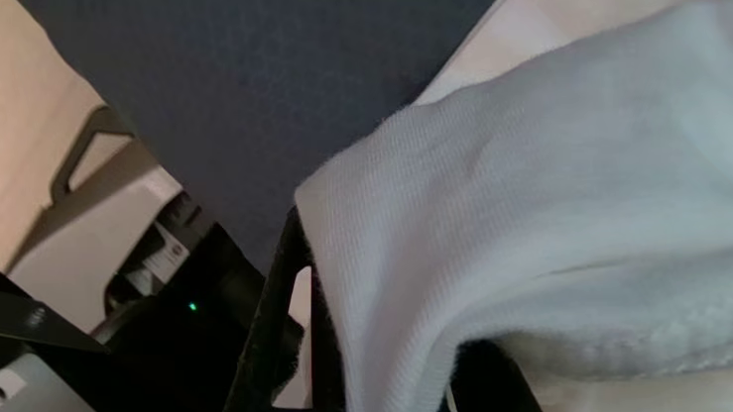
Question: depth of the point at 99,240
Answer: Around 66.3 centimeters.

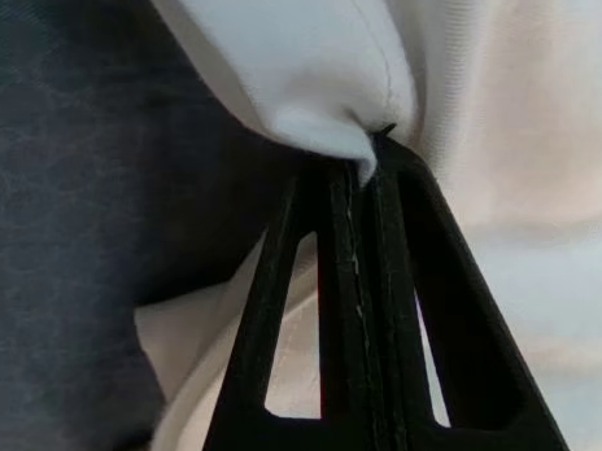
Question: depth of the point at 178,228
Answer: Around 16.4 centimeters.

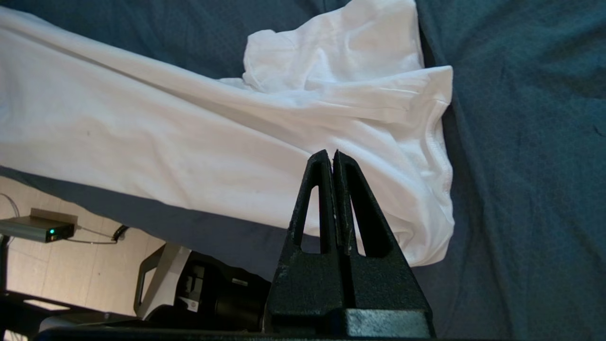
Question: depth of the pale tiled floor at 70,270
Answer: Around 133.7 centimeters.

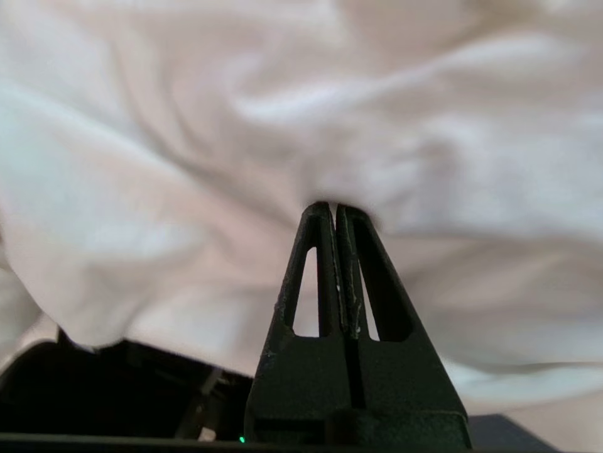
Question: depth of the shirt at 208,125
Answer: Around 13.1 centimeters.

